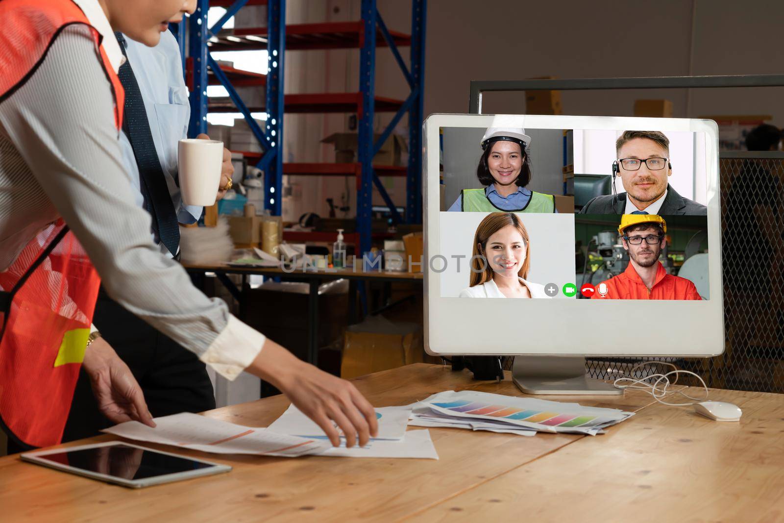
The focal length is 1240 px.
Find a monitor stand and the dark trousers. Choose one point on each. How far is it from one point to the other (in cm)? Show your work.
Monitor stand: pixel (557, 376), depth ~ 192.9 cm
Dark trousers: pixel (149, 368), depth ~ 202.9 cm
Difference across the image ~ 65.6 cm
Depth difference = 202.9 - 192.9 = 10.0 cm
Distance = sqrt(difference across the image**2 + depth difference**2) = sqrt(65.6**2 + 10.0**2) = 66.4 cm
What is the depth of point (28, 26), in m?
1.386
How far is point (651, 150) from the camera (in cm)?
188.8
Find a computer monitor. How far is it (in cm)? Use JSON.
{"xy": [571, 244], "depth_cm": 185.1}
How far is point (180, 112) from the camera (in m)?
1.983
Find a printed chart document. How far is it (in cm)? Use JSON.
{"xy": [219, 436], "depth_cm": 154.9}
